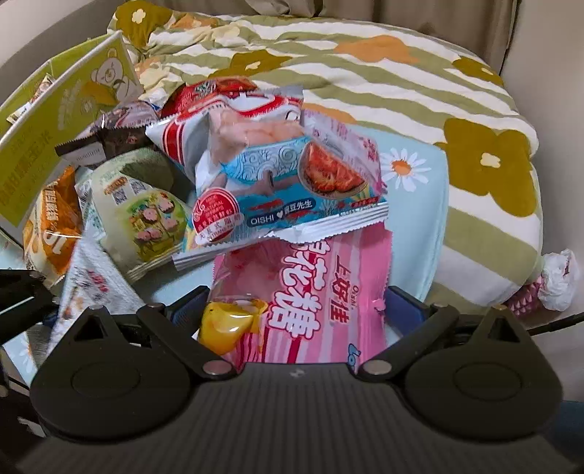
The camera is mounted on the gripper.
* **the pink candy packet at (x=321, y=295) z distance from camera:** 0.107 meters.
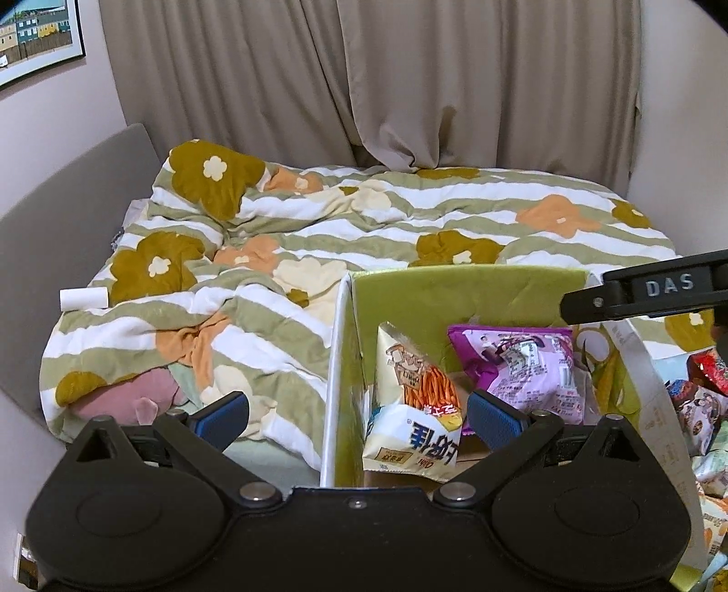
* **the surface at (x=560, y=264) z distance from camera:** 0.724 meters.
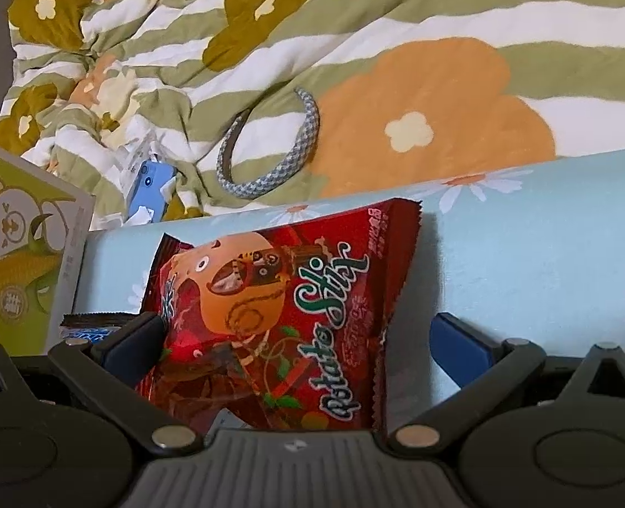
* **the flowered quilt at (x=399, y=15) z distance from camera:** 0.455 meters.
